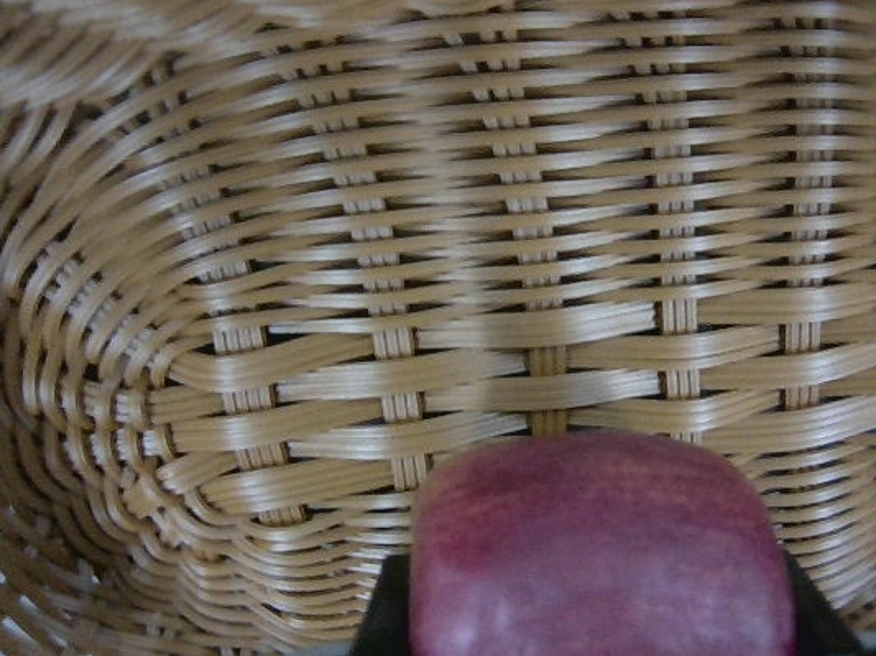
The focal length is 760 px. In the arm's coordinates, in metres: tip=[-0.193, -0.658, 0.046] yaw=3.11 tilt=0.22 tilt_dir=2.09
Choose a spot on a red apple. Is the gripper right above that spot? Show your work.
Red apple: at (603, 566)
Where the gripper would land: (562, 508)
Offset right in the picture ≈ -0.003 m
Offset up in the picture ≈ 0.027 m (measured in the arm's xy plane; from this camera angle, the point appears below the landing spot)
Picture right, in the arm's axes = (cos(yaw), sin(yaw)) = (cos(3.11), sin(3.11)) = (-1.000, 0.032)
Picture up, in the arm's axes = (-sin(yaw), cos(yaw)) = (-0.032, -1.000)
Move = offset right × picture right + offset up × picture up = -0.003 × (-1.000, 0.032) + 0.027 × (-0.032, -1.000) = (0.002, -0.027) m
Target = tip + move = (-0.193, -0.658) + (0.002, -0.027) = (-0.191, -0.685) m
Length of the move = √(0.002² + (-0.027)²) = 0.027 m
Lined up (within 0.02 m)? 0.027 ≥ 0.02, so no
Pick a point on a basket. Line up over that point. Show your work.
Basket: at (373, 196)
Where the gripper would land: (562, 508)
Offset right in the picture ≈ -0.039 m
Offset up in the picture ≈ 0.080 m
Picture right, in the arm's axes = (cos(yaw), sin(yaw)) = (cos(3.11), sin(3.11)) = (-1.000, 0.032)
Picture up, in the arm's axes = (-sin(yaw), cos(yaw)) = (-0.032, -1.000)
Move = offset right × picture right + offset up × picture up = -0.039 × (-1.000, 0.032) + 0.080 × (-0.032, -1.000) = (0.036, -0.081) m
Target = tip + move = (-0.193, -0.658) + (0.036, -0.081) = (-0.157, -0.739) m
Length of the move = √(0.036² + (-0.081)²) = 0.089 m
Lined up to begin with (within 0.02 m)? 0.089 ≥ 0.02, so no
